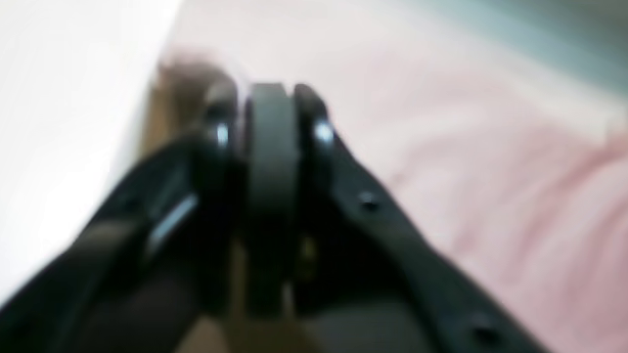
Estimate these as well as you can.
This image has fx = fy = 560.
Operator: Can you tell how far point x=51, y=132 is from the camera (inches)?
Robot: 13.4 in
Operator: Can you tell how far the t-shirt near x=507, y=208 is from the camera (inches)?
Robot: 19.0 in
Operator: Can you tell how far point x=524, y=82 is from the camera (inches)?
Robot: 23.4 in
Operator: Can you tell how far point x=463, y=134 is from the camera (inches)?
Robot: 20.0 in
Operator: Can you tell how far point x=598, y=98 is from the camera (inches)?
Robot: 25.2 in
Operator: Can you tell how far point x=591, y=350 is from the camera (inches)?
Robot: 17.5 in
